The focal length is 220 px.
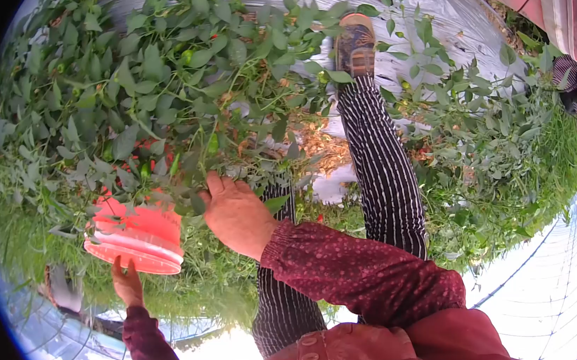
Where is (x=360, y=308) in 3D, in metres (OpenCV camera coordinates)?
(0.076, 0.141, 0.197)

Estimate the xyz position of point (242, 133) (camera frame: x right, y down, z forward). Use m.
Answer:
(-0.089, -0.089, 0.406)

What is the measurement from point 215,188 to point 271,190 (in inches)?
12.67

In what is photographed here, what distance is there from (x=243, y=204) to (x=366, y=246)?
16.0cm

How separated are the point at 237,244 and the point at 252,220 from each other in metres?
0.04

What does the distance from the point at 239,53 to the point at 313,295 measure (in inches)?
12.19

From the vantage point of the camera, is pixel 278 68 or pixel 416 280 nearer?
pixel 416 280

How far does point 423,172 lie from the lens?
0.59 m

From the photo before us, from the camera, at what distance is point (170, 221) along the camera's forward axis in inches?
19.78

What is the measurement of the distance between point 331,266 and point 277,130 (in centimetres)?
36.5

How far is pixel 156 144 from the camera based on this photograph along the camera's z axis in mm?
263

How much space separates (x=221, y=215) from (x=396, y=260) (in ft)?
0.70

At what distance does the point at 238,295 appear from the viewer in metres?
1.54

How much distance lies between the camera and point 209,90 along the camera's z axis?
0.769 ft

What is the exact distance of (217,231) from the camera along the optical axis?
0.27 m

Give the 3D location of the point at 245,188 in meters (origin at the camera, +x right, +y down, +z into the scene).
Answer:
(-0.060, 0.012, 0.303)

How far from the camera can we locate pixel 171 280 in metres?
1.24

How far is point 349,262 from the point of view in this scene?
0.21m

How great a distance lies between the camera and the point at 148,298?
160.1cm
